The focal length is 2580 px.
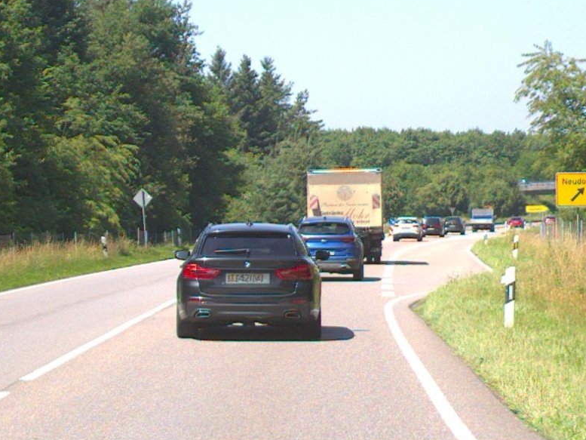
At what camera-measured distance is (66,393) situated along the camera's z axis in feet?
74.0

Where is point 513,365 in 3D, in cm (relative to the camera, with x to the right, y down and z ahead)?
(219, 143, 2556)

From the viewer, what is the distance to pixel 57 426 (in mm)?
18944

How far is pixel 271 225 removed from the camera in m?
32.4

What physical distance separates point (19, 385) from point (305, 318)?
8.61 m

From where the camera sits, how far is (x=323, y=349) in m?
29.8

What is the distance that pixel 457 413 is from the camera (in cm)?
2046

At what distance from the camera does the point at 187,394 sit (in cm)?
2264

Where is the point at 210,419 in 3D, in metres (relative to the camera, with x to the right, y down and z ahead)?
(-0.63, 1.51, 19.69)

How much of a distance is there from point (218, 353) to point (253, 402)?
794cm

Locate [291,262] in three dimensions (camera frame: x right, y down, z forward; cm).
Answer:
(-2, 52, 3174)

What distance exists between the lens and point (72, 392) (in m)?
22.6

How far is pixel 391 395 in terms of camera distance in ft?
73.7

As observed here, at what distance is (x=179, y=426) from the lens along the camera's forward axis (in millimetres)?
19209
